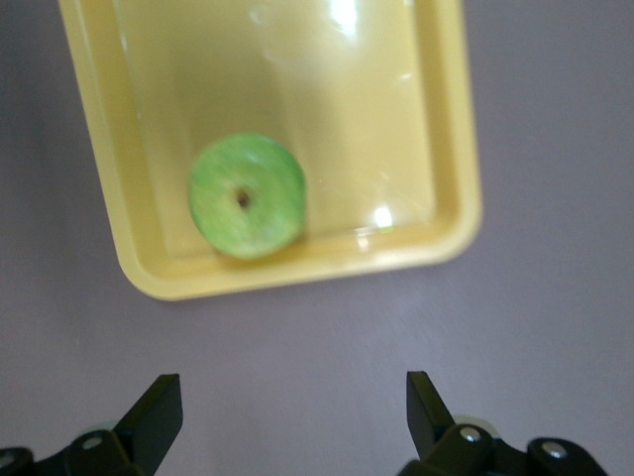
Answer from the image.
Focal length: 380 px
[INFO] the tray near [358, 84] L/R of the fingertips: right
[INFO] fingertip line-up move for the green apple near [248, 183]: left 3.1 cm, up 8.5 cm
[INFO] the green apple near [248, 183] offset from the jaw tips along pointing direction: 7.6 cm
